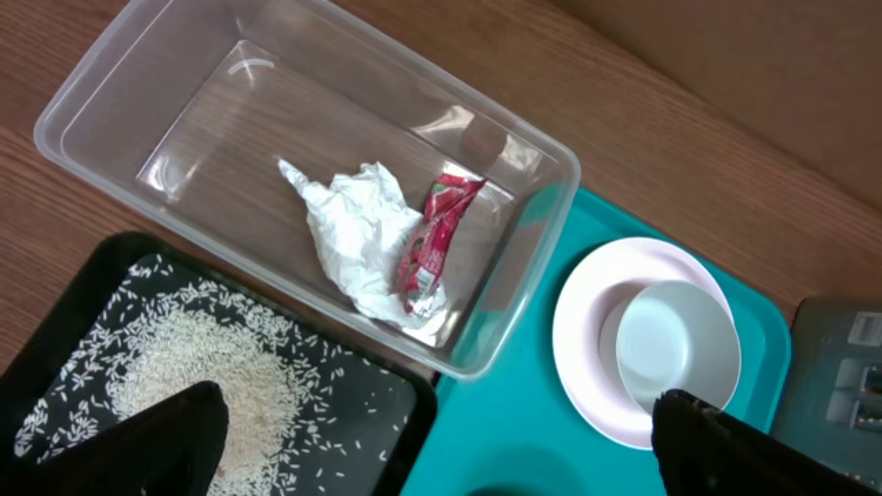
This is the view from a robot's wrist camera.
### Along the viewing direction, how far away is the white tissue?
Approx. 34.6 cm.

### is the gripper right of the white tissue
Yes.

### How far in front of the end effector tip, along its axis, is the black tray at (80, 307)?
Approx. 20.1 cm.

### What is the remaining forward travel for the fingers to reach the red wrapper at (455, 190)?
Approx. 30.9 cm.

### Is the gripper's aim off the red wrapper by no more than 3 cm?
No.

### Which side of the fingers is the black tray on, and how far over?
Left: 26.5 cm.

